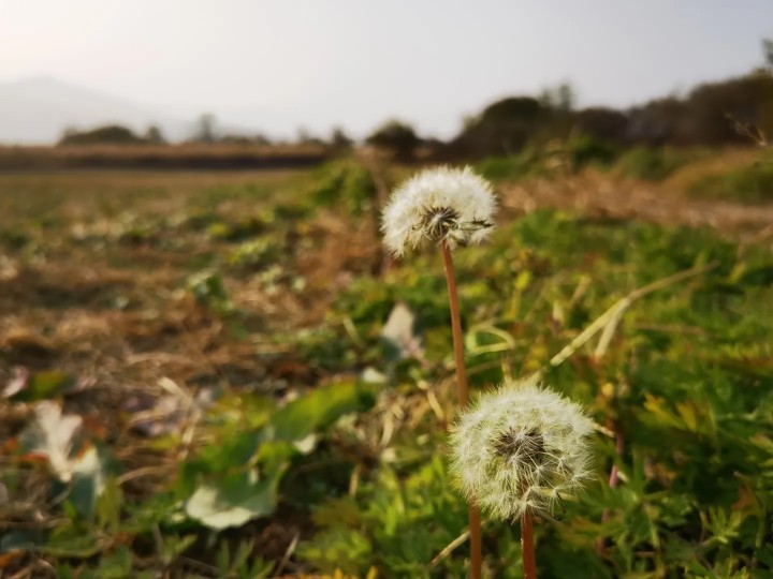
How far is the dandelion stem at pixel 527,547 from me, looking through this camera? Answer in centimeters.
Measured from the camera, the dandelion stem at pixel 527,547 is 31.8 centimeters away.
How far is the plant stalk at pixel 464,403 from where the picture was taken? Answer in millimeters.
The plant stalk at pixel 464,403 sits 344 millimeters from the camera.
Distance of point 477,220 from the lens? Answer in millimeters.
From the viewpoint of this photo, point 477,220 is 348 millimeters away.
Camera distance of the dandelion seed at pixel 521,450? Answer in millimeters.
The camera is separated from the dandelion seed at pixel 521,450 by 305 millimeters.
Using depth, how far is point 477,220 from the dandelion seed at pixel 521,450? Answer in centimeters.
distance from point 477,220 to the dandelion seed at pixel 521,450 is roughly 8.3 centimeters
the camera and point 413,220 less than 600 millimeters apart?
Yes
